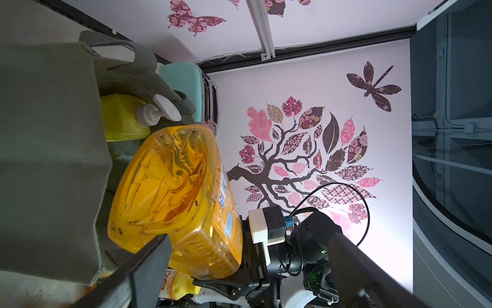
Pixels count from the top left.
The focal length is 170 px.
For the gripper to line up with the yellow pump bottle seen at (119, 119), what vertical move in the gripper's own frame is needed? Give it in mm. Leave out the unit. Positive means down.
-3
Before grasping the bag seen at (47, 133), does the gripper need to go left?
yes
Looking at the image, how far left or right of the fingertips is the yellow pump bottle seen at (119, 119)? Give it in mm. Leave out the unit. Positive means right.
-202
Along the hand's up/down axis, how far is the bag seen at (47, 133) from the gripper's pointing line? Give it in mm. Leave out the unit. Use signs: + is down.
-28
